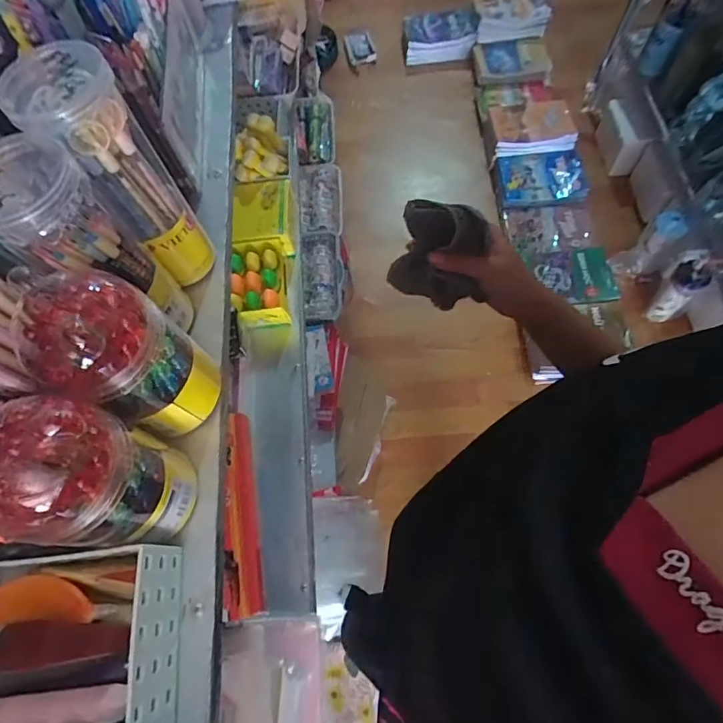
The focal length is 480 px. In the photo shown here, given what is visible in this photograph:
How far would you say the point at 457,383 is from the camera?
1.452 m

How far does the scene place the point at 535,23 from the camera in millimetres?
1764

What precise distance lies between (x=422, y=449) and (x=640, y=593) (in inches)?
47.40

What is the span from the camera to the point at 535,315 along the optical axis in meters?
0.465

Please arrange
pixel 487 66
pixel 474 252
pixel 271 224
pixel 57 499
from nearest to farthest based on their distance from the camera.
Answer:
pixel 57 499, pixel 474 252, pixel 271 224, pixel 487 66

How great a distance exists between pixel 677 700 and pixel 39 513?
28.3cm

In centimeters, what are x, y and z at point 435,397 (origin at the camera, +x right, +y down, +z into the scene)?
(22.0, 10.6, 143.5)

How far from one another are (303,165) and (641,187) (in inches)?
45.04

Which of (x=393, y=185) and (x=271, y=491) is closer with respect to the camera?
(x=271, y=491)

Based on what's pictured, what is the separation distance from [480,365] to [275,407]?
33.26 inches

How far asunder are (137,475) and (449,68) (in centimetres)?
206.8

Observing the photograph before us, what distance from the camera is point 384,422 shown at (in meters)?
1.370

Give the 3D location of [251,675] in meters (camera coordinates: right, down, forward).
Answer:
(-0.105, 0.301, 0.462)

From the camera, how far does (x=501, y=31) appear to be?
1760mm

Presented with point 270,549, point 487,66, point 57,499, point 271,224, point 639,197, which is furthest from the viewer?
point 487,66

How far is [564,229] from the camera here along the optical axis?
1599 millimetres

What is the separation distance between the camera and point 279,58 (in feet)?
3.280

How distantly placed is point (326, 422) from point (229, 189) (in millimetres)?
710

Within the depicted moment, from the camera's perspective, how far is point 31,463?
249mm

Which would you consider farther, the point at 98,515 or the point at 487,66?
the point at 487,66

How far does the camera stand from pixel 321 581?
0.902 m

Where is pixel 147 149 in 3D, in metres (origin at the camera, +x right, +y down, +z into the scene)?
(-0.155, -0.154, 0.350)

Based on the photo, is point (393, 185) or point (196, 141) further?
point (393, 185)
